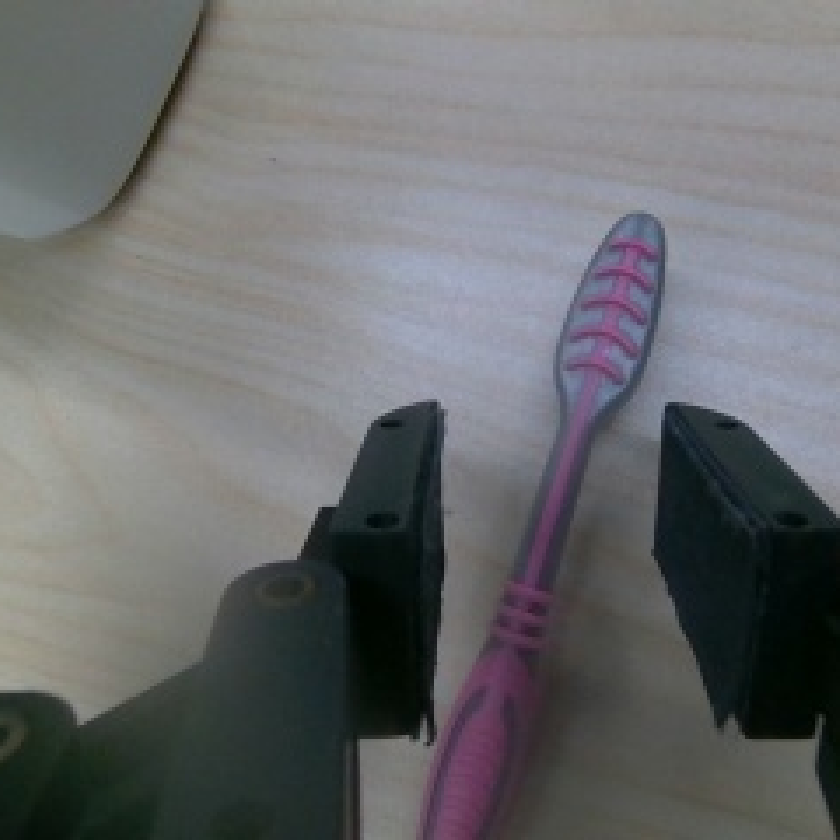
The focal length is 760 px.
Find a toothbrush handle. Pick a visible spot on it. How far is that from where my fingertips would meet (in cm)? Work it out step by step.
Where the fingertips would meet: at (545, 463), depth ≈ 11.2 cm
Toothbrush handle: at (484, 743), depth ≈ 11.1 cm
Forward = object depth - fingertip depth = 11.1 - 11.2 = -0.1 cm
Right of the fingertips ≈ -0.9 cm
Down from the fingertips ≈ 4.1 cm
Straight-line distance = √(forward² + right² + down²) = √((-0.1)² + (-0.9)² + 4.1²) = 4.2 cm
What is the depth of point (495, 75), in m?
0.134
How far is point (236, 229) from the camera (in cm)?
13.9
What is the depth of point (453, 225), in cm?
13.3
